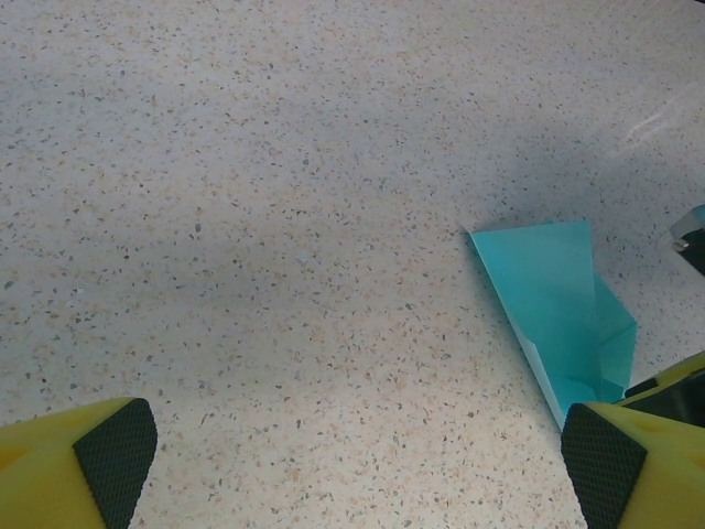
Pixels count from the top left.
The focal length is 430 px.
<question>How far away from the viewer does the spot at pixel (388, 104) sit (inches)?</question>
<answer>13.1</answer>
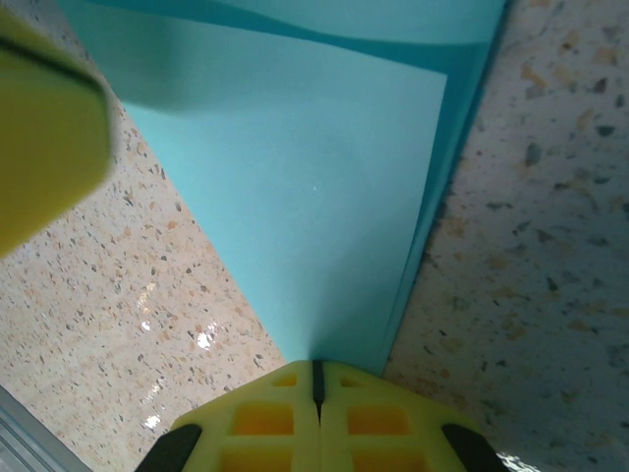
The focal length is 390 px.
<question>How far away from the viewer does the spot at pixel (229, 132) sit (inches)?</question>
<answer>3.3</answer>
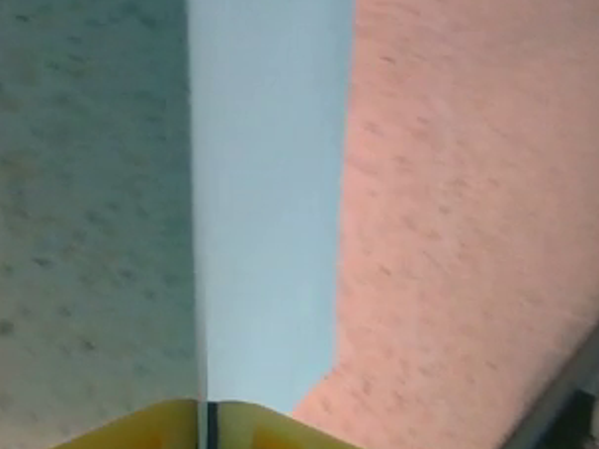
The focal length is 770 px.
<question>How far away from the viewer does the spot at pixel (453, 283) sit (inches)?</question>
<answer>13.4</answer>
